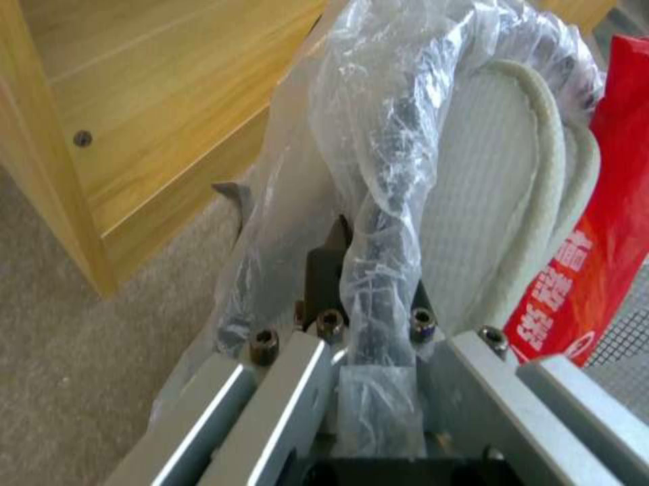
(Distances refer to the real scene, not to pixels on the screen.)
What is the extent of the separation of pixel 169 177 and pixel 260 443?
27.5 centimetres

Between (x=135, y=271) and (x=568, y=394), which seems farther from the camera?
(x=135, y=271)

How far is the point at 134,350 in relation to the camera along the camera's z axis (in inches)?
12.92

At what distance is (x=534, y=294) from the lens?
178 mm

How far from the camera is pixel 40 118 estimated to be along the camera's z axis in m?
0.174

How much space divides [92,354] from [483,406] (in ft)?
1.164

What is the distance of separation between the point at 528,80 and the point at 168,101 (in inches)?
12.13

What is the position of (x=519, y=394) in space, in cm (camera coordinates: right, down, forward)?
(4.6, 2.6, 7.6)

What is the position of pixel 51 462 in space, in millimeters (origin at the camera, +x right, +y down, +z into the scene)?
(-233, 140, 279)

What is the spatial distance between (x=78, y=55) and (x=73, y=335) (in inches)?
7.96

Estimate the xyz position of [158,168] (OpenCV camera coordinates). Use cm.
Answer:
(-15.0, -5.3, 29.9)

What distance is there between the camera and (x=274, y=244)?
17.6 centimetres

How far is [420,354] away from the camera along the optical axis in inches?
4.14

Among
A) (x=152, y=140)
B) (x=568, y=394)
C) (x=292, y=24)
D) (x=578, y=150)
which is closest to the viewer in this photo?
(x=568, y=394)

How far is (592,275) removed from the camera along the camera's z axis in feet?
0.560

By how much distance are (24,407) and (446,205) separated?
0.366 m

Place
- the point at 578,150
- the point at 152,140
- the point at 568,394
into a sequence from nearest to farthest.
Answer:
the point at 568,394, the point at 578,150, the point at 152,140

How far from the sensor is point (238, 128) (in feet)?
1.138

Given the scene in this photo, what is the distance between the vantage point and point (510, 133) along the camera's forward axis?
0.153 meters

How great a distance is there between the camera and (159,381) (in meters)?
0.326

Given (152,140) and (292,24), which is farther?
(292,24)

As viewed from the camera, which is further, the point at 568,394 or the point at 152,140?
the point at 152,140

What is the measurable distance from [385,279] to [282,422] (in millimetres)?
53
